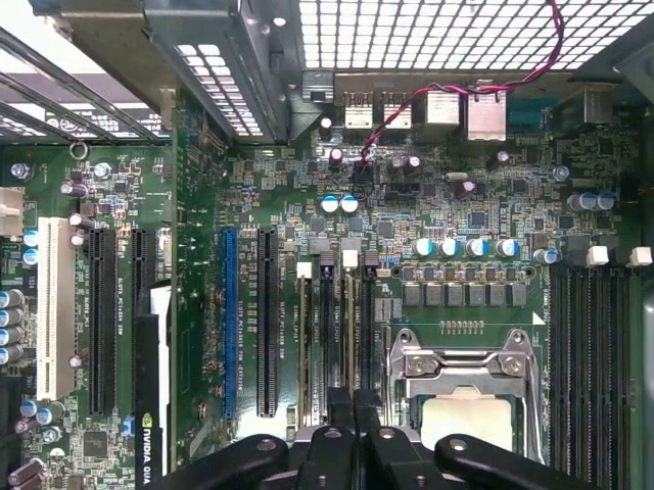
The camera's distance to the spot at (119, 81) comes out to 12.4 cm.
In this image, the depth of the spot at (603, 132) is roughly 20.2 cm.
Along the camera's viewing axis, the spot at (393, 94) is 18.3 cm out.
Between the spot at (513, 77) and the spot at (639, 116), the object deeper in the scene is the spot at (639, 116).
From where the picture was taken, the spot at (433, 46) is about 14.7 cm away.
Looking through the camera, the spot at (84, 19) is about 9.4 cm away.
